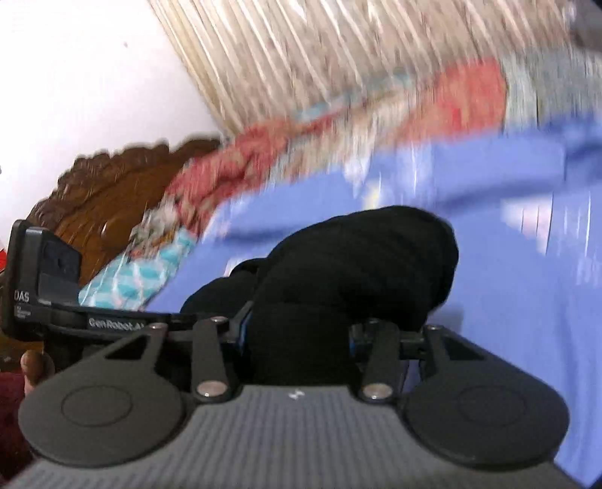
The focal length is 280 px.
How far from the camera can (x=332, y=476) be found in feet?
0.110

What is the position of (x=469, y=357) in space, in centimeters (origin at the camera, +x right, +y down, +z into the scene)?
(5.1, 3.4, 6.7)

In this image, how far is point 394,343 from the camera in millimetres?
78

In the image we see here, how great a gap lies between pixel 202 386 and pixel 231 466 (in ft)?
0.080

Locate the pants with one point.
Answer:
(358,263)

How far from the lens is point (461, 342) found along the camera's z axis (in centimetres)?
7.3

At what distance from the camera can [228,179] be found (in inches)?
42.46

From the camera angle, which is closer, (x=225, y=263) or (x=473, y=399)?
(x=473, y=399)

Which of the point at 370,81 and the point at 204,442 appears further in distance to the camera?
the point at 370,81

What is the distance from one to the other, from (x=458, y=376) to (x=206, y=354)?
0.218 ft

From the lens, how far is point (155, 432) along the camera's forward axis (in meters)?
0.039

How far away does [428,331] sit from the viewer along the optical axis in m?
0.083

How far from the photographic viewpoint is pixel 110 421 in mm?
38

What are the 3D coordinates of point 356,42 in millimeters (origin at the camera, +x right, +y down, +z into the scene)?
(256, -870, 969)

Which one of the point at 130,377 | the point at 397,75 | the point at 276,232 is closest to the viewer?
the point at 130,377

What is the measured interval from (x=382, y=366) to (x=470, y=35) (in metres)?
1.246

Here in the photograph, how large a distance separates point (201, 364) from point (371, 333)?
0.054 meters

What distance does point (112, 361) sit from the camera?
58 millimetres
